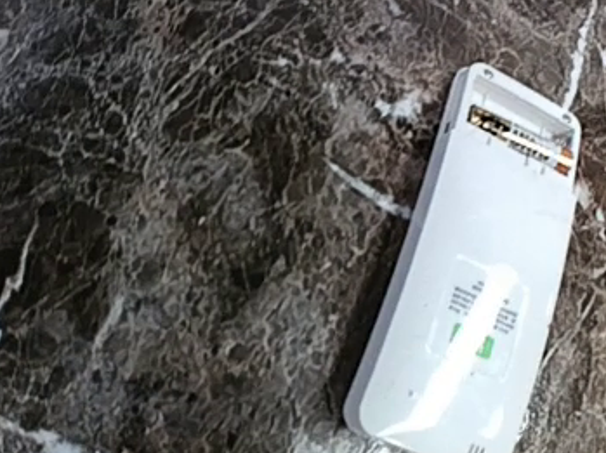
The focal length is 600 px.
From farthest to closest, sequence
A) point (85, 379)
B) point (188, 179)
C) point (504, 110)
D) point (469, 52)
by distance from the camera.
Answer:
point (469, 52) → point (504, 110) → point (188, 179) → point (85, 379)

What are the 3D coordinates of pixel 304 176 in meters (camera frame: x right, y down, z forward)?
(0.001, -0.016, 0.195)

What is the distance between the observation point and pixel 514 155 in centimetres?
20.0

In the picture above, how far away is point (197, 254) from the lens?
0.591 ft

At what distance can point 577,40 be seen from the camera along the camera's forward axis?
0.802 ft

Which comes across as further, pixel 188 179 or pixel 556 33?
pixel 556 33

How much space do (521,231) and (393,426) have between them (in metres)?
0.076

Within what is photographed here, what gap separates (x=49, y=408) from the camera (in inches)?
6.21

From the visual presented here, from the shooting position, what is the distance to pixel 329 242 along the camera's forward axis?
0.191 m

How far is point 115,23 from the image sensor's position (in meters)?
0.195

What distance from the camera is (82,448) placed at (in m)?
0.157

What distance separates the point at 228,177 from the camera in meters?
0.189

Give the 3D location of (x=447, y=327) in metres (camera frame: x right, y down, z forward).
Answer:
(0.044, 0.030, 0.174)

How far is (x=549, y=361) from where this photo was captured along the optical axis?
0.653 ft

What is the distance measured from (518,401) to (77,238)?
146 mm

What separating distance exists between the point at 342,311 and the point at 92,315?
77 millimetres

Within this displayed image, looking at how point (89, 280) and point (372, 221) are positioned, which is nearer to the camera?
point (89, 280)

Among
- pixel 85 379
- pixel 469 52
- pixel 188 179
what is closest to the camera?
pixel 85 379

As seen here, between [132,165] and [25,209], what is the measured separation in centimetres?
3.7

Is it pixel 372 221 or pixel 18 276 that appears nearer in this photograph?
pixel 18 276

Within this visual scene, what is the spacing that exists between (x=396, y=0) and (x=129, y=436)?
0.186m

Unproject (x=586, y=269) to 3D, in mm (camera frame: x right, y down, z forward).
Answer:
(109, 16, 213)
